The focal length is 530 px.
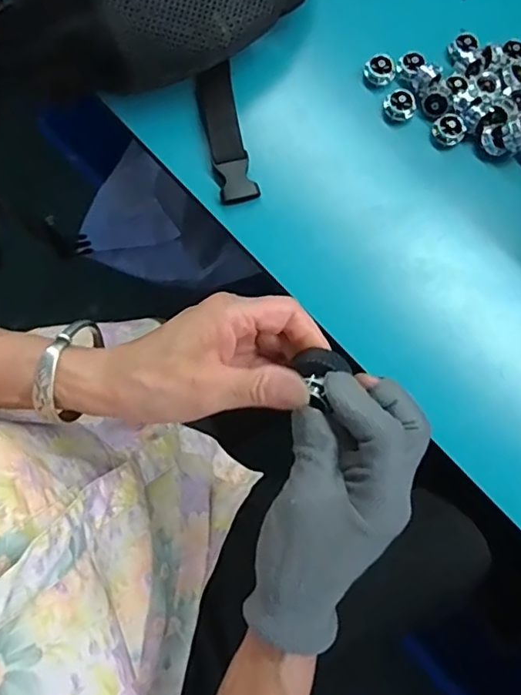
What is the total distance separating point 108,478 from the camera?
1.078 ft

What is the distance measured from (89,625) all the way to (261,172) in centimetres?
31.8

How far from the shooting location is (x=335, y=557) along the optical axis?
0.867 ft

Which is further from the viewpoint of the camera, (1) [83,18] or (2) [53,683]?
(1) [83,18]

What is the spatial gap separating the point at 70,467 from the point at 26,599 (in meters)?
0.098

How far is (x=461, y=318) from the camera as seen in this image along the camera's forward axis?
15.52 inches

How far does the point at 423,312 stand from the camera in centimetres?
39.4

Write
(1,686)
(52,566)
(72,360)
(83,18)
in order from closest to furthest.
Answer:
(1,686) < (52,566) < (72,360) < (83,18)

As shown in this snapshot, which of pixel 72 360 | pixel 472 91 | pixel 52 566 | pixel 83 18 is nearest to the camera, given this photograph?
pixel 52 566

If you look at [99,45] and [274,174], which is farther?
[274,174]

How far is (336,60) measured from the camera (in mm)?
439

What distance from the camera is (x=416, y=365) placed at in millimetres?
385

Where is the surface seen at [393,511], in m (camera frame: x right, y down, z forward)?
(0.067, 0.081, 0.267)

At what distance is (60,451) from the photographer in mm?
330

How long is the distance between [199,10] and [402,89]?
16.9cm

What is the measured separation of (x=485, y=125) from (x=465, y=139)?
17 millimetres

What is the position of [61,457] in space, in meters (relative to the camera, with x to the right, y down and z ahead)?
(-0.115, 0.063, 0.324)

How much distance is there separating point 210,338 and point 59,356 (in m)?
0.080

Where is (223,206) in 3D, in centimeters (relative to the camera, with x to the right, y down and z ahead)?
(-2.8, -11.0, 41.1)

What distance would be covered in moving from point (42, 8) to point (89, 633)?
39.1 centimetres

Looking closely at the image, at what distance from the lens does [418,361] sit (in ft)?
1.266

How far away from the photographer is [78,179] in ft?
3.297

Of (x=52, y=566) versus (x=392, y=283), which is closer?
(x=52, y=566)
